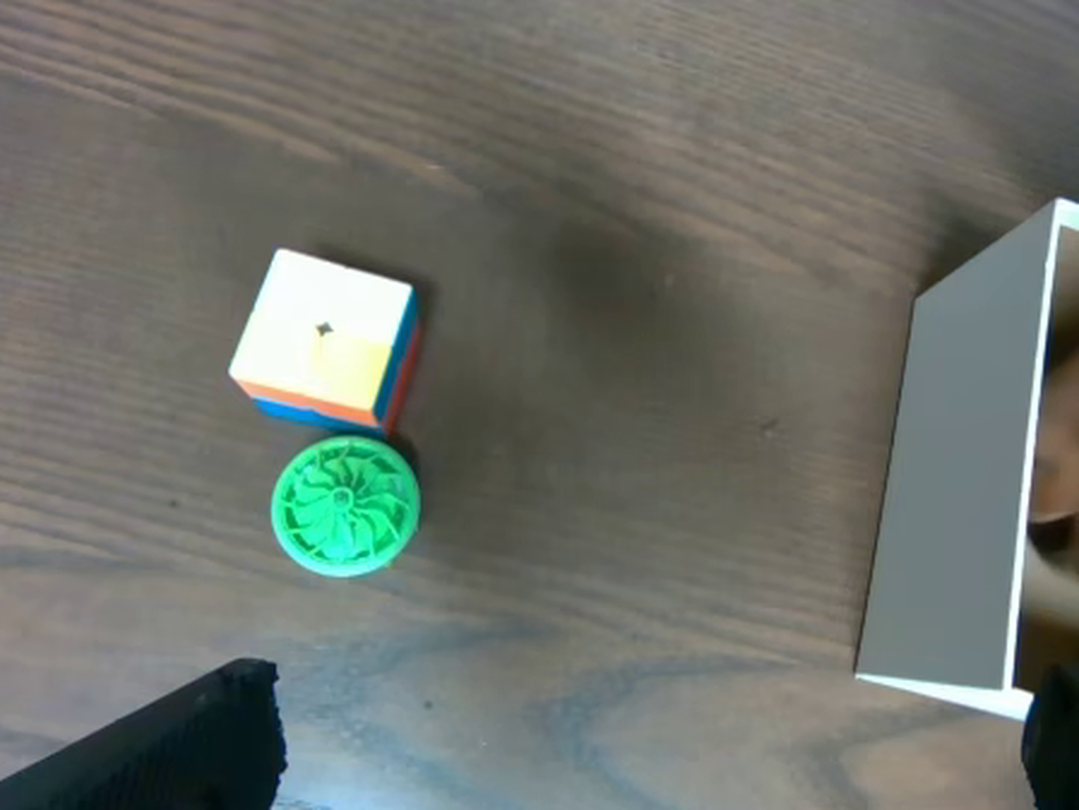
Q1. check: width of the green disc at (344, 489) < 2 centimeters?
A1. no

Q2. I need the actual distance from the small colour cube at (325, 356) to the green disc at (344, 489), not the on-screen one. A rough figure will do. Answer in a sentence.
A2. Measured in 3D, the distance from the small colour cube at (325, 356) to the green disc at (344, 489) is 5 centimeters.

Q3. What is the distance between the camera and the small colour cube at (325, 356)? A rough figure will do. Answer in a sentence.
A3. From where the picture was taken, the small colour cube at (325, 356) is about 27 centimeters away.

